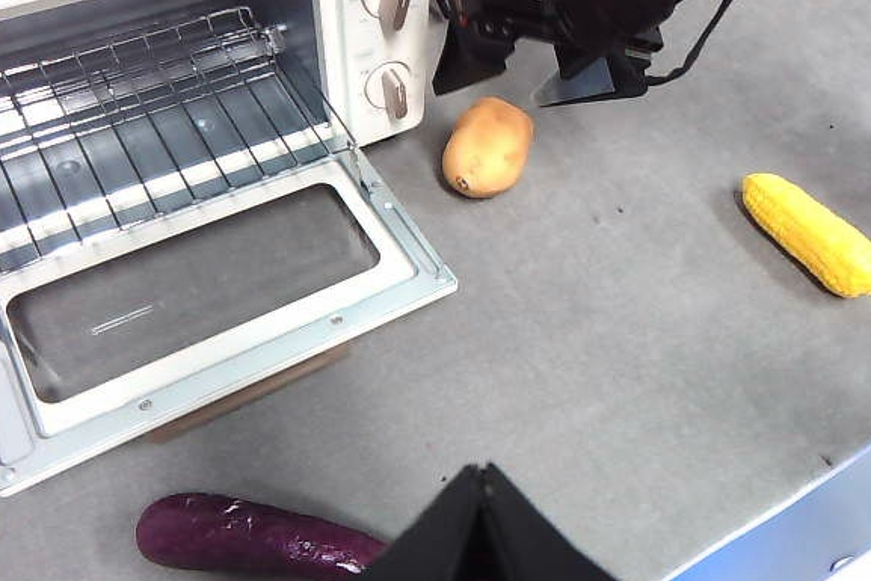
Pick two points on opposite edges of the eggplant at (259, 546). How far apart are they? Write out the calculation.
Real span ≈ 3.9 cm
Endpoints: (256, 575), (264, 504)
Span in the image = √((264 - 256)² + (575 - 504)²) = 71 px
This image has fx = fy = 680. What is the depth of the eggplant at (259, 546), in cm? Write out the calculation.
Depth = focal length × real span / span in the image = 680 × 3.9 / 71 = 37.4 cm
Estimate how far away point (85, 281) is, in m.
0.49
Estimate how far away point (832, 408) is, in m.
0.51
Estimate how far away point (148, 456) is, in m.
0.44
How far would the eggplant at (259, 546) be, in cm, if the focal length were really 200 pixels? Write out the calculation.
Depth = focal length × real span / span in the image = 200 × 3.9 / 71 = 11.0 cm
